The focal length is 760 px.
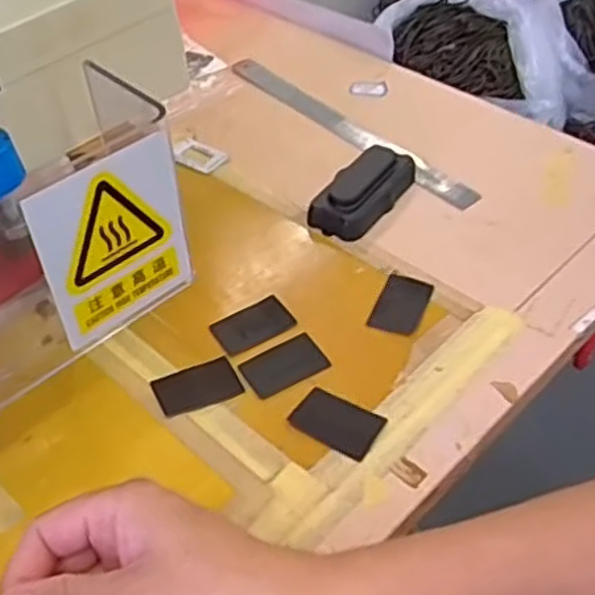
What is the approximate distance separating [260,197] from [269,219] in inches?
1.31

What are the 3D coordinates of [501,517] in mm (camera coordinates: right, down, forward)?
(93, 100, 351)

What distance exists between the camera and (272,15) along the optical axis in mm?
908

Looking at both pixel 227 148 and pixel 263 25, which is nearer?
pixel 227 148

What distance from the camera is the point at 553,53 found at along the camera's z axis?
2025 mm

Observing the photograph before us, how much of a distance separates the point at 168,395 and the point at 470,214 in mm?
294

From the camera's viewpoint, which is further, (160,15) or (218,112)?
(218,112)

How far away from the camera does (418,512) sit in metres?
0.459

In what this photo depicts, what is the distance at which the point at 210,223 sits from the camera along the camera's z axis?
633mm

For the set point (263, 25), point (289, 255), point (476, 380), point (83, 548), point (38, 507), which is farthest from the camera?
point (263, 25)

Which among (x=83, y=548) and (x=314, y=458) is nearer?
(x=83, y=548)

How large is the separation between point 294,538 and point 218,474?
6.1 cm

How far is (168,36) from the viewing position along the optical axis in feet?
1.654

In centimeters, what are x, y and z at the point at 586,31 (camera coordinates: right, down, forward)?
(78.0, -71.9, 205.4)

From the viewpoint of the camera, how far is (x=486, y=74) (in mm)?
2058

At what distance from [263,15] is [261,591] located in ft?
2.440

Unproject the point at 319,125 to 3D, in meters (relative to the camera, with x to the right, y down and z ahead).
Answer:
(0.022, -0.165, 0.734)

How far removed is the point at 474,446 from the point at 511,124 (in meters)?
0.341

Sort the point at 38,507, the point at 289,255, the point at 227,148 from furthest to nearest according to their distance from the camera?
1. the point at 227,148
2. the point at 289,255
3. the point at 38,507

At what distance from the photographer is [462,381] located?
51.2 centimetres

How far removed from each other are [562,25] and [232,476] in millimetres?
1962

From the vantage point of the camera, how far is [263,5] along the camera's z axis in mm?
920

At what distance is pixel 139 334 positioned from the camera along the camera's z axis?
0.545 meters
